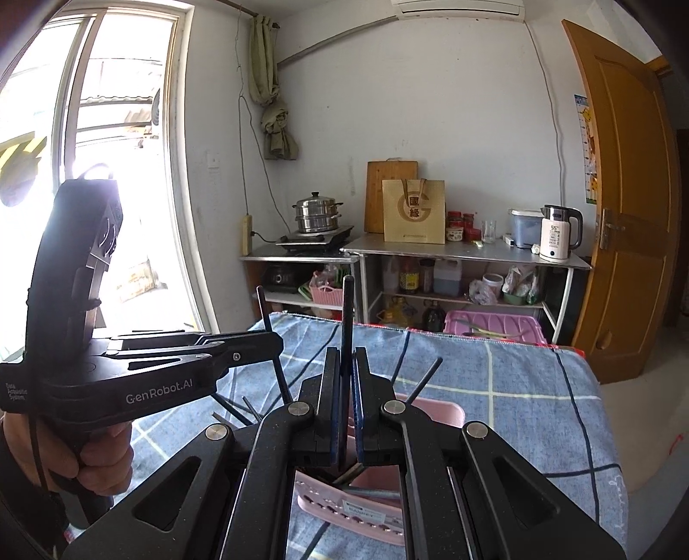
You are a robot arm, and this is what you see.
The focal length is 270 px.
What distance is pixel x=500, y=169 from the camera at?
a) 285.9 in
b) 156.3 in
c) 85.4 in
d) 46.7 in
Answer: d) 46.7 in
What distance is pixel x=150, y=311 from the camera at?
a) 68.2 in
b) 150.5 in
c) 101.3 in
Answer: c) 101.3 in
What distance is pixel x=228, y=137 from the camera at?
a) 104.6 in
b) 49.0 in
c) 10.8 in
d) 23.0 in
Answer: b) 49.0 in
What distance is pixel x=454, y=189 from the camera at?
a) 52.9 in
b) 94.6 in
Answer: a) 52.9 in
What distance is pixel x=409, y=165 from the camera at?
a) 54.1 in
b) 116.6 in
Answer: a) 54.1 in
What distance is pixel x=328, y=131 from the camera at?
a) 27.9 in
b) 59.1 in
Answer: b) 59.1 in
